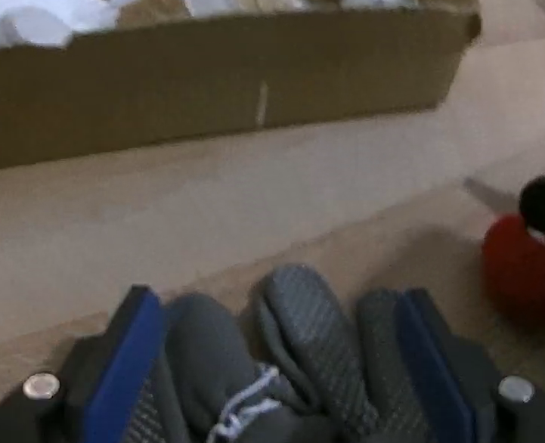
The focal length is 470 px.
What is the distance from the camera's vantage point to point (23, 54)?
0.144 meters

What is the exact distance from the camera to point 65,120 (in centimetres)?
17.9

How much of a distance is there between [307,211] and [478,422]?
0.131m

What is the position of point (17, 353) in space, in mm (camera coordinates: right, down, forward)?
(-89, 48, 140)

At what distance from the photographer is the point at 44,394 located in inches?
2.90

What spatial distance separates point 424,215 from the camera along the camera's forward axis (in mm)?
197

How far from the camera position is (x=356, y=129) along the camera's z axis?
0.755 feet

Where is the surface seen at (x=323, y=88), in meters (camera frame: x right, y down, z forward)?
(0.024, -0.062, 0.209)

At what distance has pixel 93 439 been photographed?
0.234 ft

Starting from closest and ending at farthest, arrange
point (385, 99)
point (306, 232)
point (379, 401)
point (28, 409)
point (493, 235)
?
point (28, 409)
point (379, 401)
point (493, 235)
point (306, 232)
point (385, 99)

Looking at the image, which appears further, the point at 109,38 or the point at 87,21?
the point at 87,21

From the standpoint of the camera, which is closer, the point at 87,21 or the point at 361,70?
the point at 87,21

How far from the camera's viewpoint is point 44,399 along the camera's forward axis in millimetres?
72

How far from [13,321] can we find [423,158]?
19.6cm

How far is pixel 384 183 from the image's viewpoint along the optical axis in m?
0.207

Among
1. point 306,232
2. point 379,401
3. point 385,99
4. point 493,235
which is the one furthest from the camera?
point 385,99

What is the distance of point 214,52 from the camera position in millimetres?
172

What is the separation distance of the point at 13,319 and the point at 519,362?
0.616 ft

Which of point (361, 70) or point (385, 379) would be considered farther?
point (361, 70)

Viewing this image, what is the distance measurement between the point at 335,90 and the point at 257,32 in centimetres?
5.7

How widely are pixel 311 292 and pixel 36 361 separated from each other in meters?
0.099

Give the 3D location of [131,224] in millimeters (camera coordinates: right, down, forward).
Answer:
(-57, 2, 181)
